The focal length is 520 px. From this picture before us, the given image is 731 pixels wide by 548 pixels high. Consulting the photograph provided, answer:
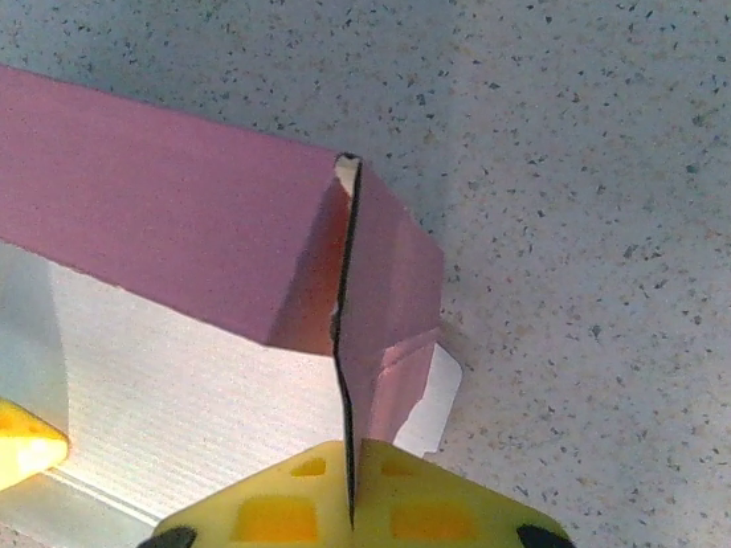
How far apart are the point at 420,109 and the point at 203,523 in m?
0.179

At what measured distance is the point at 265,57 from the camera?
0.218 metres

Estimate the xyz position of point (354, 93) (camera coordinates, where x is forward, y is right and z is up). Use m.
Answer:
(0.212, -0.005, 0.074)

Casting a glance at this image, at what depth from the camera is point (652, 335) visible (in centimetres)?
19.5

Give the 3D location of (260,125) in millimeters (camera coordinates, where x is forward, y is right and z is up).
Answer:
(218, -45, 63)

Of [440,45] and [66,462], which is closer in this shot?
[440,45]

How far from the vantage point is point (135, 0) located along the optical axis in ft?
0.746

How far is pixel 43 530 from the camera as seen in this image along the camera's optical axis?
238 millimetres

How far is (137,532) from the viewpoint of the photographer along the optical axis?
9.06 inches

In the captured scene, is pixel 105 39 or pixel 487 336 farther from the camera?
pixel 105 39

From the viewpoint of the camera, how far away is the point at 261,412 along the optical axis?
0.220m

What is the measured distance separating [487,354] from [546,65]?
113mm

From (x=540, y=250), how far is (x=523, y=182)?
0.027 meters

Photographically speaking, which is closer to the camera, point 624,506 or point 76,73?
point 624,506

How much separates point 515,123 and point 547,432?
0.120 metres

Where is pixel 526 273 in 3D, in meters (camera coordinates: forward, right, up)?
(0.202, 0.062, 0.000)

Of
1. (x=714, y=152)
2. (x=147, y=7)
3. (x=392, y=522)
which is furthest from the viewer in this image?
(x=147, y=7)

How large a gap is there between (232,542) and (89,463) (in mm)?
215

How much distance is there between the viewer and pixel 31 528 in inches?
9.43

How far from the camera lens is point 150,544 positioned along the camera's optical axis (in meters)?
0.058

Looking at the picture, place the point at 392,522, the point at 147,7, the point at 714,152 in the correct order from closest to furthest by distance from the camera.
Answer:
the point at 392,522 → the point at 714,152 → the point at 147,7

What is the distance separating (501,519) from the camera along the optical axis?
0.212 ft

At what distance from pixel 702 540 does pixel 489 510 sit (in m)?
0.179
